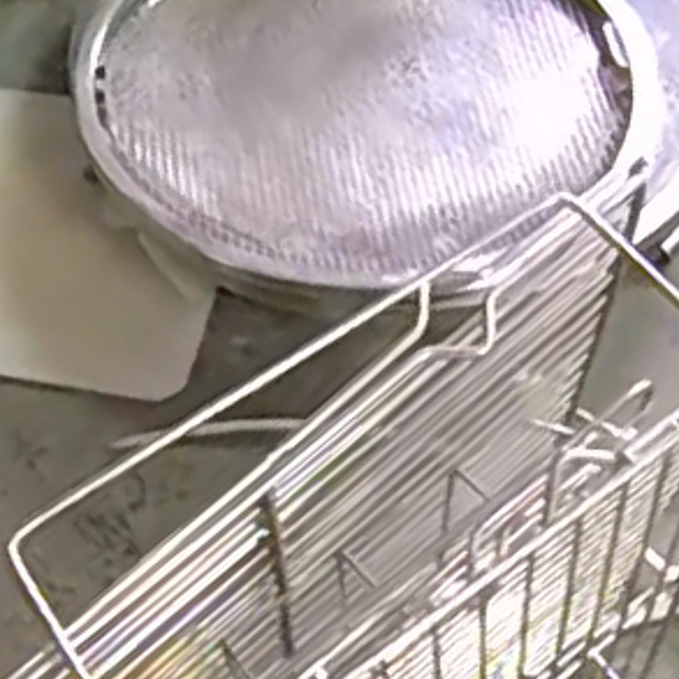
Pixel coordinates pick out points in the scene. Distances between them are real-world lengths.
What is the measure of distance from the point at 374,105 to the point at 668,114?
0.169 meters

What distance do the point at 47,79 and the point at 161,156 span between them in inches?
6.40

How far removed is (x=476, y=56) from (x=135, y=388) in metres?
0.286

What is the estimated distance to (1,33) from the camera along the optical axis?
2.784 feet

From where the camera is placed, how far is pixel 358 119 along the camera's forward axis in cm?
74.6

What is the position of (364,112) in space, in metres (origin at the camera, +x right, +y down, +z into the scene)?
(0.015, -0.132, 0.751)

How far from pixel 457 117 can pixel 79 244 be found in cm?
22.9

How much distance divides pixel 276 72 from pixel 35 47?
0.591 ft

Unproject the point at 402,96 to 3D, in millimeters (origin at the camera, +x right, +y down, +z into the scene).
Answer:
(37, -143, 758)

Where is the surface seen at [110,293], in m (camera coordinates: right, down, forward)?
(-0.128, -0.026, 0.729)

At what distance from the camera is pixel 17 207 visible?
0.758 metres

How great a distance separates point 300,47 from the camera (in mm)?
784

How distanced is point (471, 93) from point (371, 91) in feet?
0.193

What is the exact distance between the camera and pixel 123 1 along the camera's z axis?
0.783 m

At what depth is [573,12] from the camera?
782mm

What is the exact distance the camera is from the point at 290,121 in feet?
2.443

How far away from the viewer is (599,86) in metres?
0.745

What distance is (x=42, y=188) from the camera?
762mm
